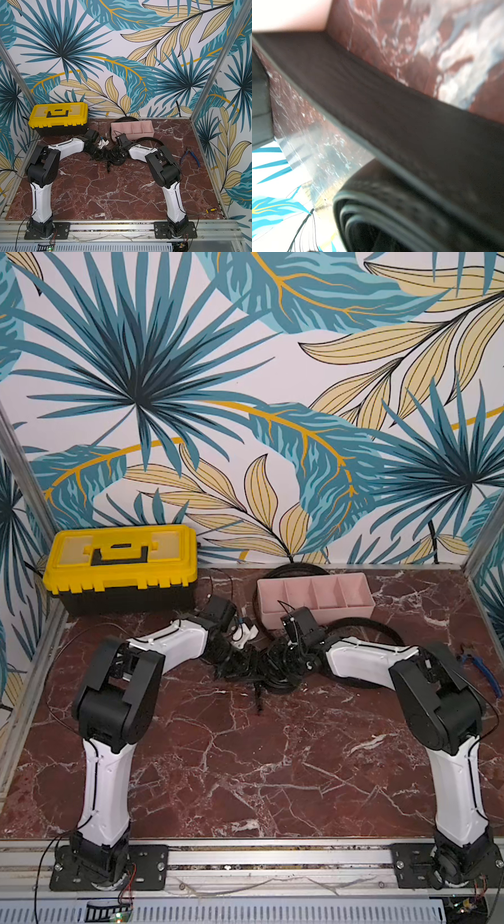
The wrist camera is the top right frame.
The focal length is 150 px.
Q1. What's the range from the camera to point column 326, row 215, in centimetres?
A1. 38.9 centimetres

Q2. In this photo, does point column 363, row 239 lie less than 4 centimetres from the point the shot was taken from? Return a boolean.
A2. False

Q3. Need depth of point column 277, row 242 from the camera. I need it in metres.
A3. 0.532 metres

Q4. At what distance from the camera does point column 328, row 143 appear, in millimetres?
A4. 175 millimetres

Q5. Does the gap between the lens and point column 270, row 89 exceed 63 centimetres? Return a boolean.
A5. False

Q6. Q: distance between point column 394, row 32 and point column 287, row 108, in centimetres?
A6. 22.7 centimetres

